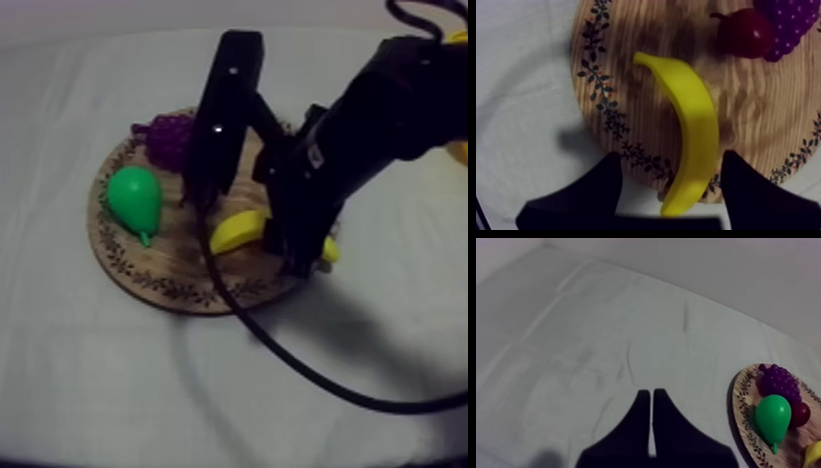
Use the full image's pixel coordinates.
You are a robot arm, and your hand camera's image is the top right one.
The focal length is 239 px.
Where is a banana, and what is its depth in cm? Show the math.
Position in the image: (696, 116)
Edge pixels: (670, 58), (696, 202)
Apparent span = sqrt((696 - 670)^2 + (202 - 58)^2) = 146 px
Real span ≈ 12.3 cm
Depth = focal length * real span / apparent span = 239 * 12.3 / 146 = 20.1 cm
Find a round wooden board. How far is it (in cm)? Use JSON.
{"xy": [763, 116], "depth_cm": 23.5}
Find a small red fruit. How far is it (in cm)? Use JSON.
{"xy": [747, 34], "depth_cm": 18.9}
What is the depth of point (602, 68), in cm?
19.4
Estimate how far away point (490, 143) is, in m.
0.18
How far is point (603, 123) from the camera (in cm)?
19.6
